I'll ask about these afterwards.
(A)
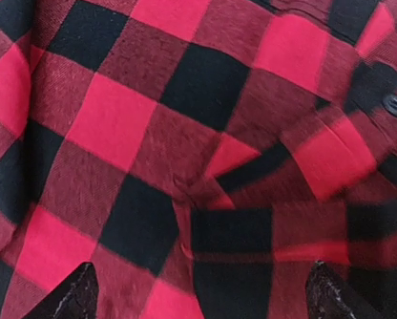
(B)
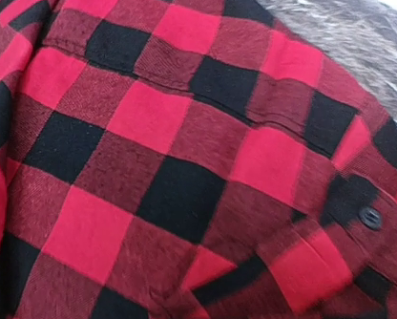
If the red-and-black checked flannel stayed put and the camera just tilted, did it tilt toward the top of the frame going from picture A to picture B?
Yes.
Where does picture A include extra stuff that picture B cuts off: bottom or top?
Bottom.
